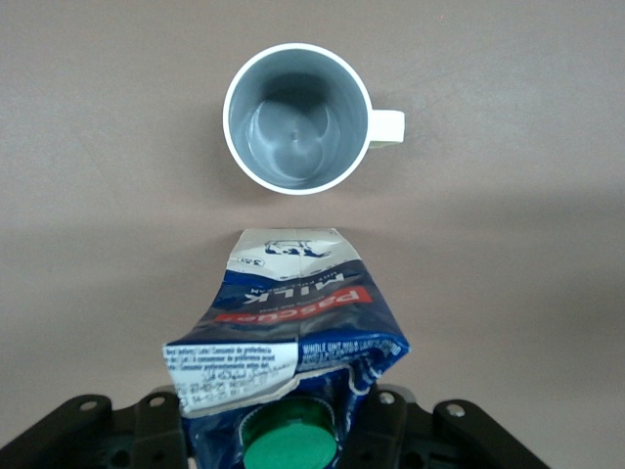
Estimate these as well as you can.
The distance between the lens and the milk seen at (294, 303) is 0.135 m.
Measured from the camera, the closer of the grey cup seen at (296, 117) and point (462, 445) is point (462, 445).
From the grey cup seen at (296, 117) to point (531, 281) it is 0.246 m.
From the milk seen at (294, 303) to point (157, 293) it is 0.215 m.
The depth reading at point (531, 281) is 0.329 m.
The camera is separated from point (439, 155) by 0.307 m.
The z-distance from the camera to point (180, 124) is 0.292 m.
